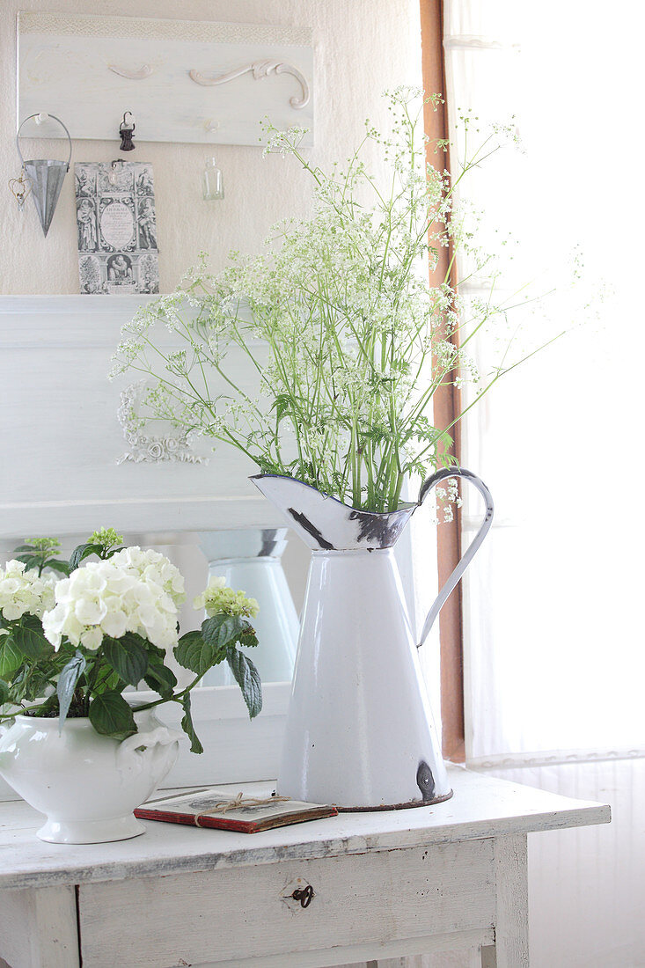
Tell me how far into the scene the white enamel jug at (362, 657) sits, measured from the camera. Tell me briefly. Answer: Close to 1.68m.
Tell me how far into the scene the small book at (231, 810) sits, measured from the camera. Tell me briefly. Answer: Close to 1.62m.
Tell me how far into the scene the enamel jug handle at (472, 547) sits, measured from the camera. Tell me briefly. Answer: Close to 1.76m.
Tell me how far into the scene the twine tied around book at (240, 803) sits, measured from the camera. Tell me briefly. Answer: Close to 1.64m.
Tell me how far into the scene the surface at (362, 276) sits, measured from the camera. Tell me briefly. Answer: Close to 1.68m.
